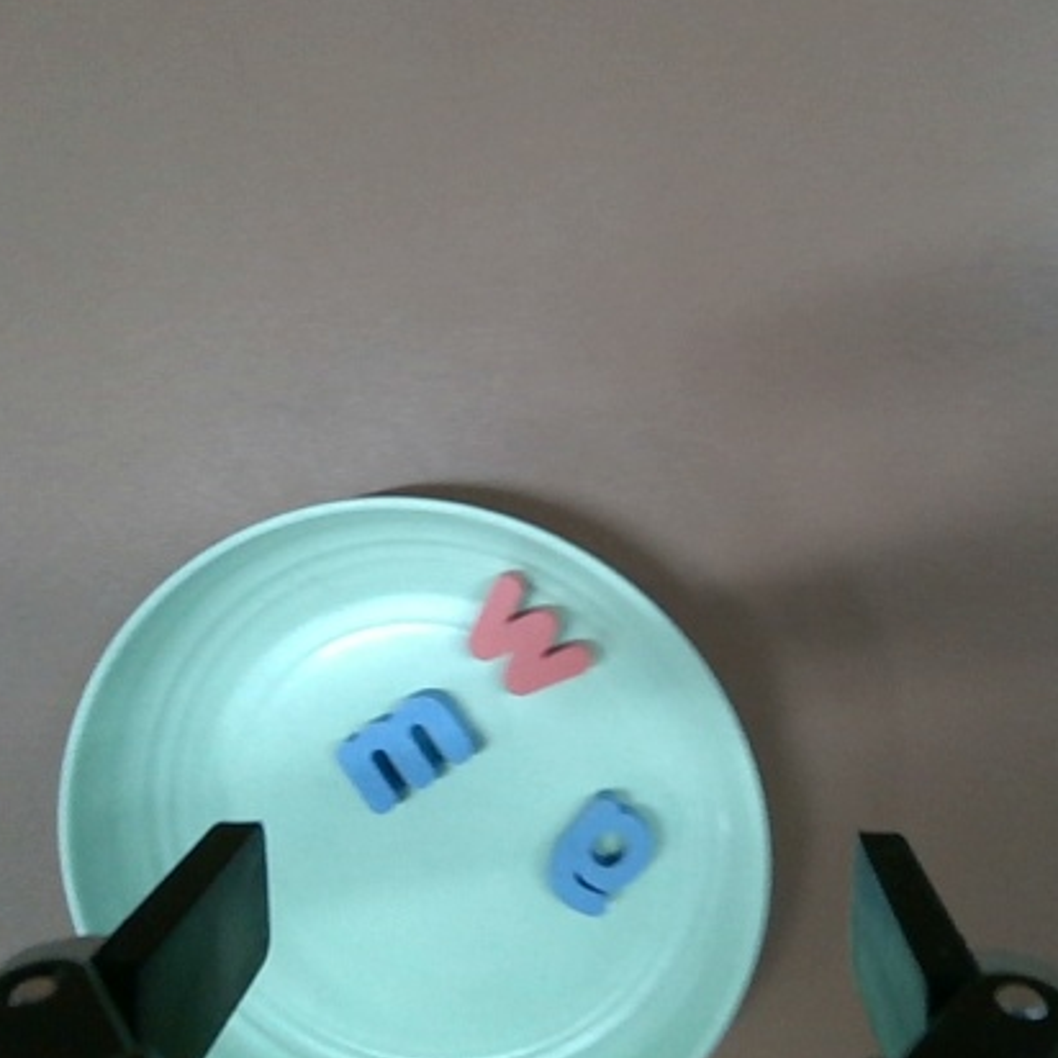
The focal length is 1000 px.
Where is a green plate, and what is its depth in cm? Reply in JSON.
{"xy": [430, 974], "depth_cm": 30.0}
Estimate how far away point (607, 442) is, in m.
0.285
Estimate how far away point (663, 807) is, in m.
0.287
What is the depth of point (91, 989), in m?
0.104
